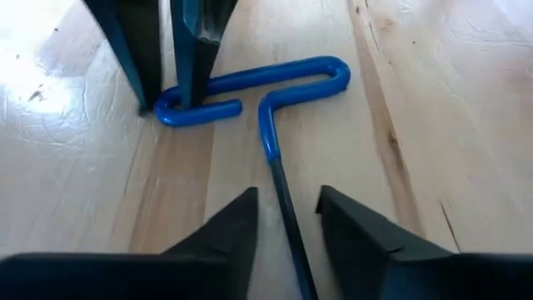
L/R offset to the blue hex key (centimetres; positive means right):
+1.8
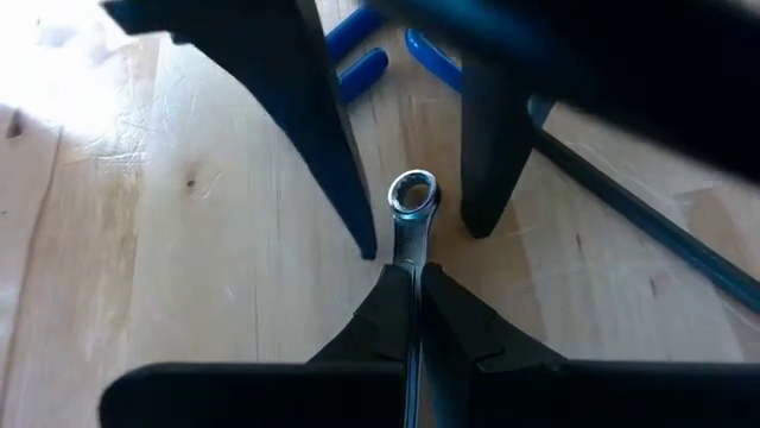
L/R offset to the blue-handled hex key at pixel (632, 206) (centimetres; count right as positive):
+5.0
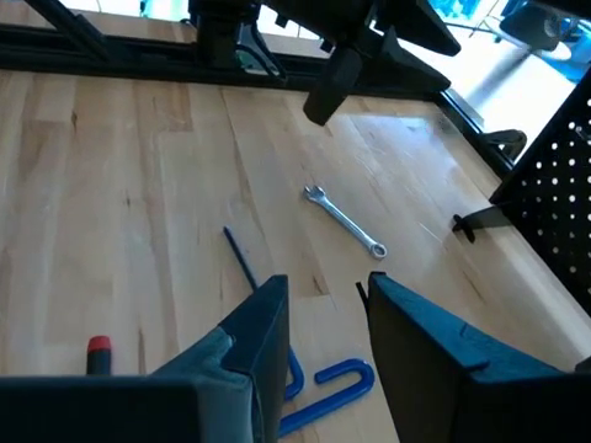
L/R offset to the red cap (centimetres; count right as positive):
-13.8
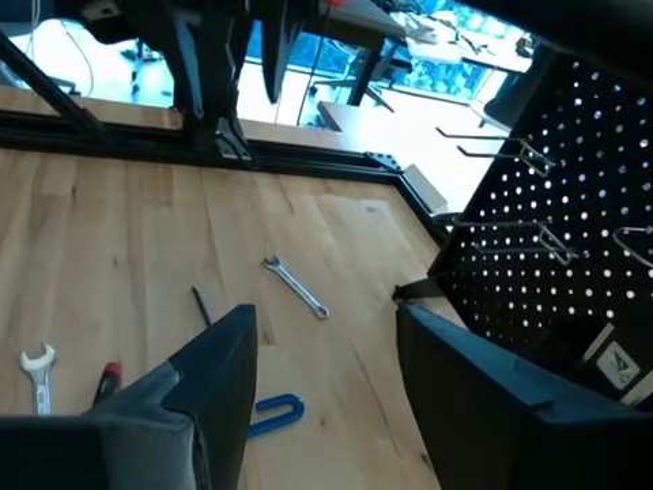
L/R offset to the silver wrench at pixel (272, 263) (centimetres; use signs: + is right):
-3.2
